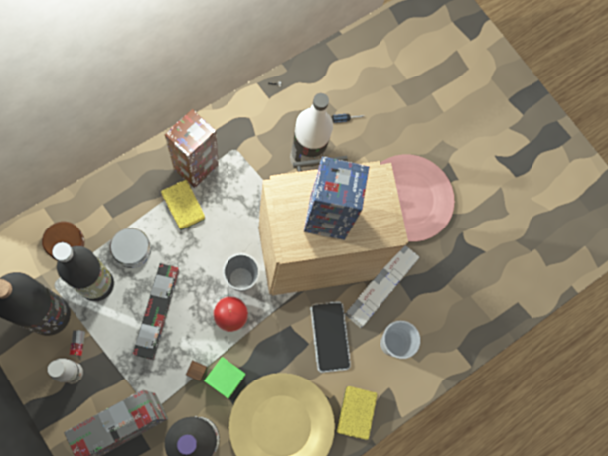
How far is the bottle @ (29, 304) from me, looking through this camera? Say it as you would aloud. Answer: four feet
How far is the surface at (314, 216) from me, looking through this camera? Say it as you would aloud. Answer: four feet
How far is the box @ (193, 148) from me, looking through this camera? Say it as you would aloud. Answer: four feet
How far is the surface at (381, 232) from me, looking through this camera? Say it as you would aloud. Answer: four feet
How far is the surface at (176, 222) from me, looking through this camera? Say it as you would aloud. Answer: five feet
